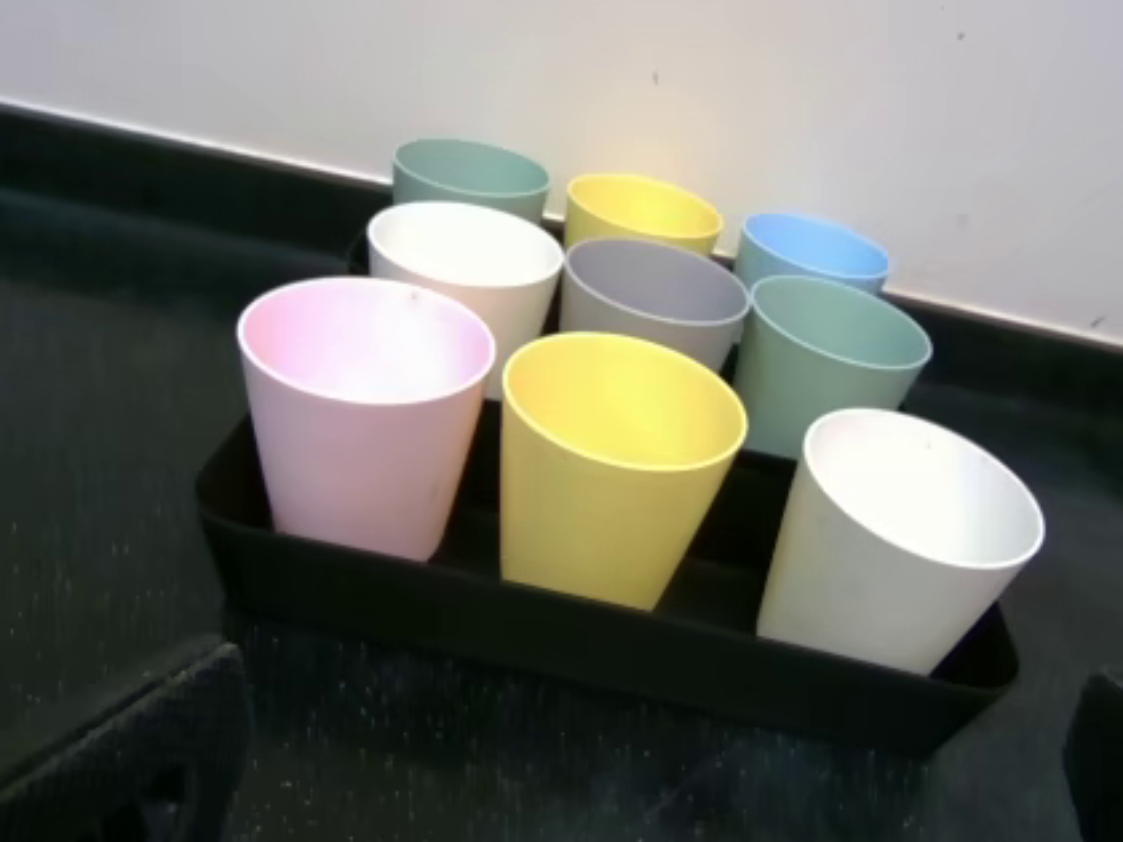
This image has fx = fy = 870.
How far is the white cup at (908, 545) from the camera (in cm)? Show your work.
Actual span ≈ 7.9 cm
Opposite edges: (878, 661), (939, 428)
Apparent span = √((939 - 878)² + (661 - 428)²) = 241 px
Depth = focal length × actual span / apparent span = 870 × 7.9 / 241 = 28.5 cm
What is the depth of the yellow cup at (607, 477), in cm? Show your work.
Actual span ≈ 8.8 cm
Opposite edges: (583, 596), (637, 339)
Apparent span = √((637 - 583)² + (596 - 339)²) = 263 px
Depth = focal length × actual span / apparent span = 870 × 8.8 / 263 = 29.1 cm
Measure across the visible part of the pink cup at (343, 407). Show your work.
Actual span ≈ 6.6 cm
Opposite edges: (246, 383), (469, 438)
Apparent span = √((469 - 246)² + (438 - 383)²) = 230 px
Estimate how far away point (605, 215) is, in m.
0.448
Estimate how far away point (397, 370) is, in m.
0.297
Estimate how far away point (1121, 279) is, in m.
0.492
